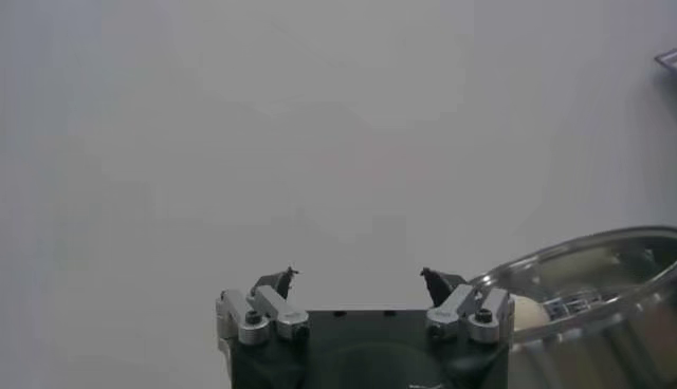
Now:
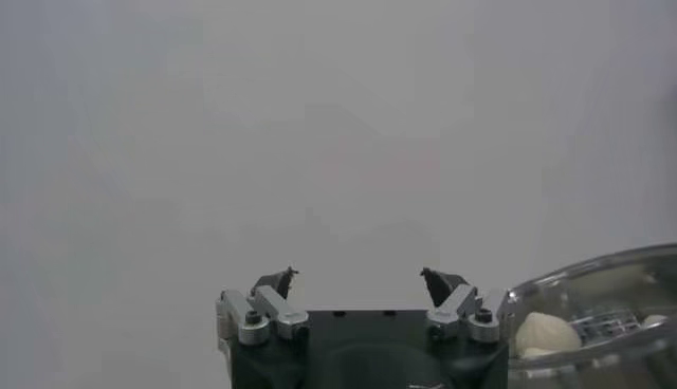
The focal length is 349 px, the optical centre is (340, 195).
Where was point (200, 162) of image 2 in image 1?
[178, 150]
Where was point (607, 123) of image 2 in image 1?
[580, 113]
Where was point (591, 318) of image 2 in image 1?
[561, 299]
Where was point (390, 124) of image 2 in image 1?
[371, 112]
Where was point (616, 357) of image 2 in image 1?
[578, 331]
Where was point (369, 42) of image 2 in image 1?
[350, 30]
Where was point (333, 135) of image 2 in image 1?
[314, 123]
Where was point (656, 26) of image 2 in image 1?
[626, 20]
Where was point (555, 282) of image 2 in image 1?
[528, 266]
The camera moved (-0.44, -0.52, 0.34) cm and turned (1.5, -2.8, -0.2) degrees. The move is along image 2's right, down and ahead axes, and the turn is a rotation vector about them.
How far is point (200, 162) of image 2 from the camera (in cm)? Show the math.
Same point in image 1: (178, 150)
Lens distortion: small
Corrected for the turn = (178, 150) rotated by (-1.5, 2.8, 0.2) degrees = (199, 160)
Parallax in y = 160 - 162 = -2 px, too small to triangulate
Estimated depth ≈ 71.8 cm
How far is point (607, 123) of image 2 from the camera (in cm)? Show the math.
Same point in image 1: (580, 113)
Lens distortion: small
Corrected for the turn = (580, 113) rotated by (-1.5, 2.8, 0.2) degrees = (605, 121)
Parallax in x = 605 - 607 = -2 px, too small to triangulate
Estimated depth ≈ 86.6 cm
